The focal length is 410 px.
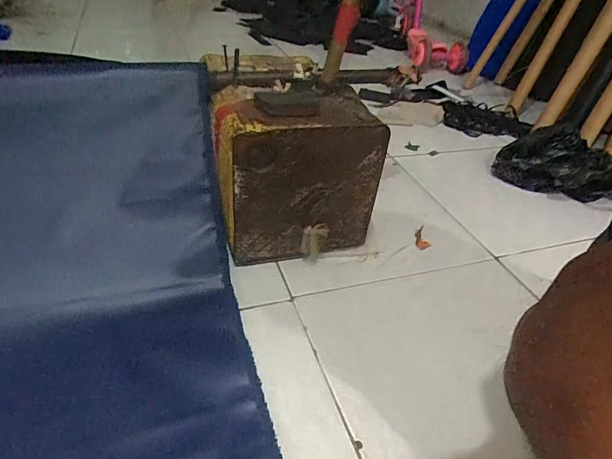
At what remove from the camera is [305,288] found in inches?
25.03

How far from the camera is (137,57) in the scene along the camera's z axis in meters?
2.016

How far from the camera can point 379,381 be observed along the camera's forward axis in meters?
0.531

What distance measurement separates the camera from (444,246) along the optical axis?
2.497ft

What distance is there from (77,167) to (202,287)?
9.38 inches

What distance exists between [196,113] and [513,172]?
0.750 m

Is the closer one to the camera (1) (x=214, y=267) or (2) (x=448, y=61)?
(1) (x=214, y=267)

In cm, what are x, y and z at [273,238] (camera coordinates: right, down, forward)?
(-5.1, 1.4, 64.5)

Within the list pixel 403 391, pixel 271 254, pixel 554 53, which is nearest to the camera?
pixel 403 391

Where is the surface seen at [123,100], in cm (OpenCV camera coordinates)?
(-26.2, -18.5, 58.6)

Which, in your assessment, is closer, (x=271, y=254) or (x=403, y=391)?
(x=403, y=391)

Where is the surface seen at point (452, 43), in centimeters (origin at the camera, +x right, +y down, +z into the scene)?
(60.0, -76.4, 167.6)

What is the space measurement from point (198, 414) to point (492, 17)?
185.5cm

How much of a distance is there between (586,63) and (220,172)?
107.1 centimetres

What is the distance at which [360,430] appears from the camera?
1.560 feet

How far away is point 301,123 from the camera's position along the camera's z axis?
1.816 ft

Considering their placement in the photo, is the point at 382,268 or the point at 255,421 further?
the point at 382,268

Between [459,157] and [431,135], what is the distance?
0.106m

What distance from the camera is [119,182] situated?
0.582m

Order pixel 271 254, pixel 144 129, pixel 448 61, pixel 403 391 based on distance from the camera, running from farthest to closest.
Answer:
pixel 448 61 → pixel 271 254 → pixel 144 129 → pixel 403 391

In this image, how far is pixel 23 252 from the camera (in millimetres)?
527

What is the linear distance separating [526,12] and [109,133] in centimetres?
162.7

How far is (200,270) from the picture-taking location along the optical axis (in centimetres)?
60.6
